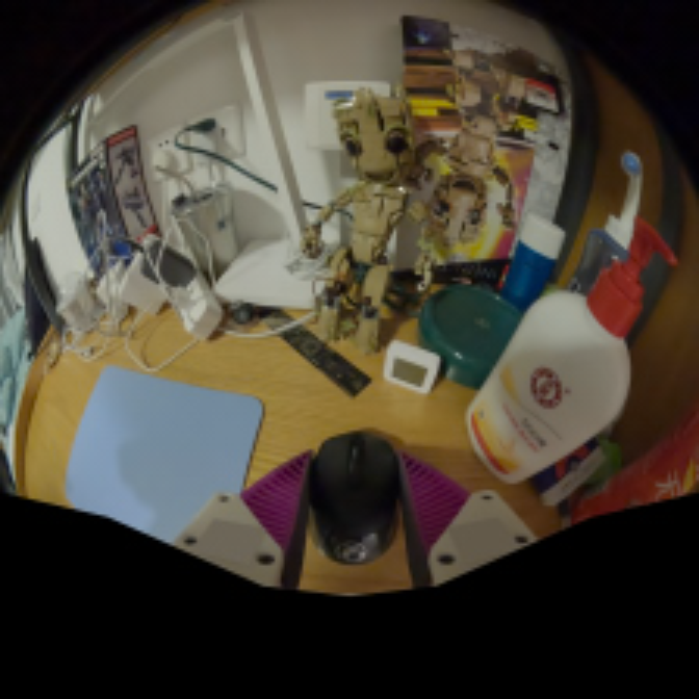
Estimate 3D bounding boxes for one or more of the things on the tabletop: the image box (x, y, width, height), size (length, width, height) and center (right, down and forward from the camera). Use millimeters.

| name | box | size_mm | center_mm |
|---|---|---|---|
| small white digital clock | [384, 340, 56, 53] | [43, 15, 42] | [51, 17, 227] |

